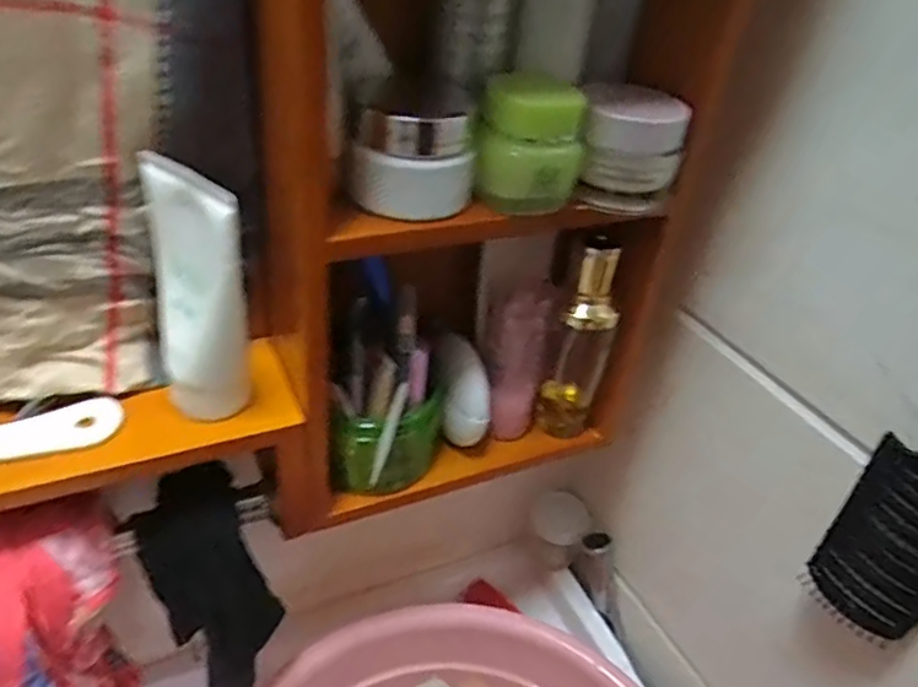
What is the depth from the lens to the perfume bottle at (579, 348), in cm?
50.7
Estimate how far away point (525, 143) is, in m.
0.355
